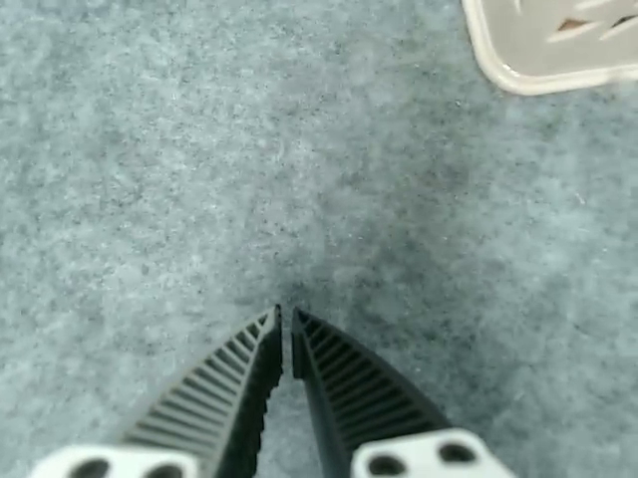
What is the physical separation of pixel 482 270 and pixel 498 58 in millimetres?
77

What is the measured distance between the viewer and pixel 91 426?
147 millimetres

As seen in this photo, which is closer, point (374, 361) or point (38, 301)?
point (374, 361)

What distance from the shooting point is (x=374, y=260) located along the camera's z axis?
158 millimetres

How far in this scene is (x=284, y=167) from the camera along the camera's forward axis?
16.0cm

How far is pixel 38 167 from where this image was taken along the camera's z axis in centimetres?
15.4

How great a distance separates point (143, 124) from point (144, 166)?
15 mm

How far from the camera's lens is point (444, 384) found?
0.505 ft

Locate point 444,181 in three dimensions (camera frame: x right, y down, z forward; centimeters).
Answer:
(4.9, -1.9, 16.2)

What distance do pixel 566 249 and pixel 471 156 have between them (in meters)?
0.047

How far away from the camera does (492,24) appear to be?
0.160 meters

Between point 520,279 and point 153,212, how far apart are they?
13.0 cm

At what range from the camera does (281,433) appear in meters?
0.147

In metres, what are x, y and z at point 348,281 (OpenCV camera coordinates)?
(0.014, 0.016, 0.157)

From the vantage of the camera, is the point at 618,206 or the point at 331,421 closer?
the point at 331,421

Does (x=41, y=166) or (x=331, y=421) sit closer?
(x=331, y=421)

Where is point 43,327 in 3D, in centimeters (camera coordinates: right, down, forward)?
(-8.7, 3.1, 15.0)

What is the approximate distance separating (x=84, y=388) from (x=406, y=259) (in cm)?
11.5

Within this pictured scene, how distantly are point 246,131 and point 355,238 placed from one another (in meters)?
0.054

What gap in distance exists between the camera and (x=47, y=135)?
0.156 m

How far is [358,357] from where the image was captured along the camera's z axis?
0.105 m
